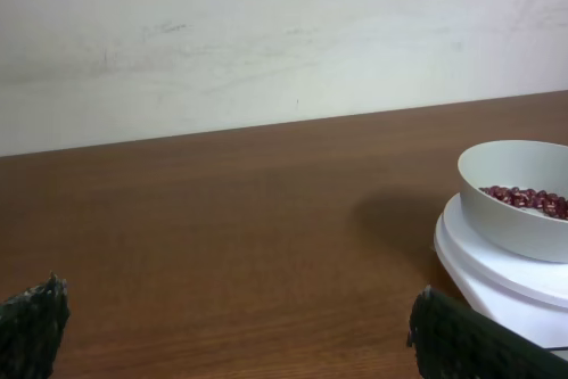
**Distance, please: fingertips to the bowl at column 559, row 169. Use millimetres. Format: JSON**
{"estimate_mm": 350}

**In 3D, how far are the fingertips from the scale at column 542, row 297, in millimetres? Format: JSON**
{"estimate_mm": 261}

